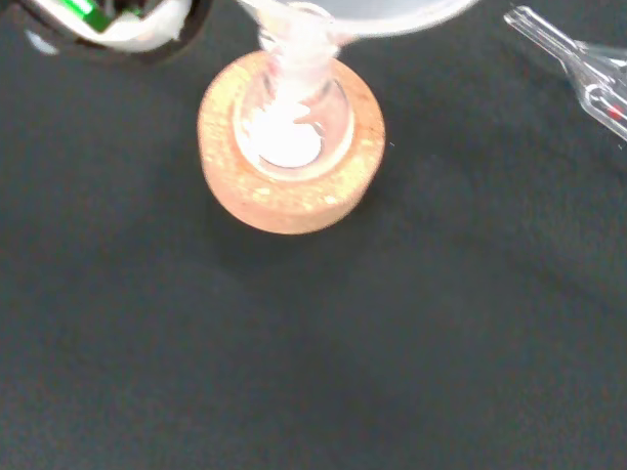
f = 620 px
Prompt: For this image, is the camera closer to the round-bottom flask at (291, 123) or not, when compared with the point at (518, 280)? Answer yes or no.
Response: Yes.

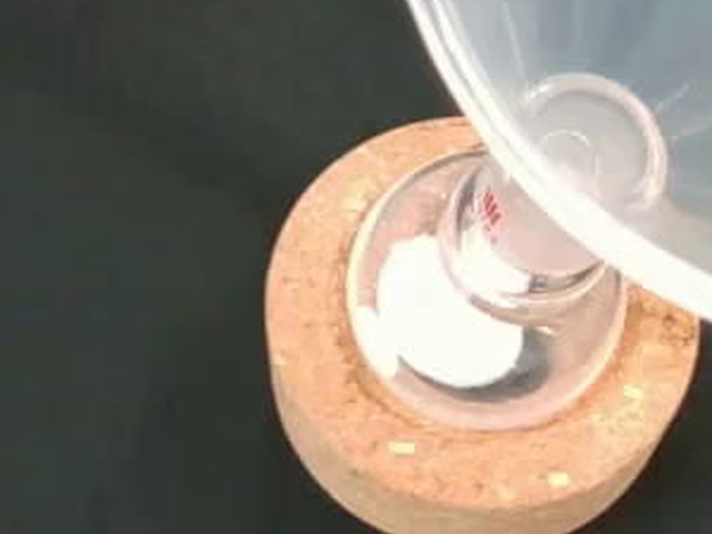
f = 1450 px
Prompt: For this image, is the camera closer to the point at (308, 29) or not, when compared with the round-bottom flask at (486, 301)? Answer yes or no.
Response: No.

